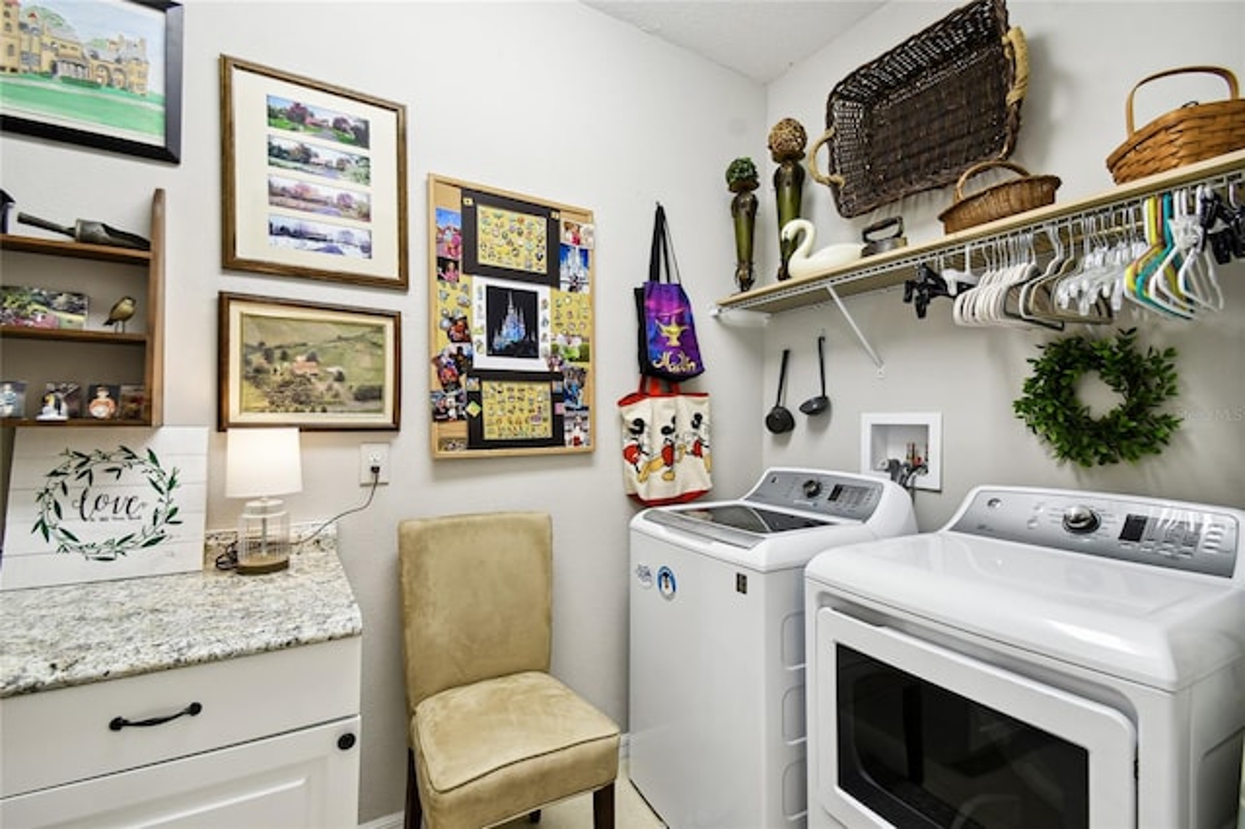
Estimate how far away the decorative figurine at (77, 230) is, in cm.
121.5
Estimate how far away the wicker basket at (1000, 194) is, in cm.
135.7
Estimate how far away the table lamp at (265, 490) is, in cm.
131.6
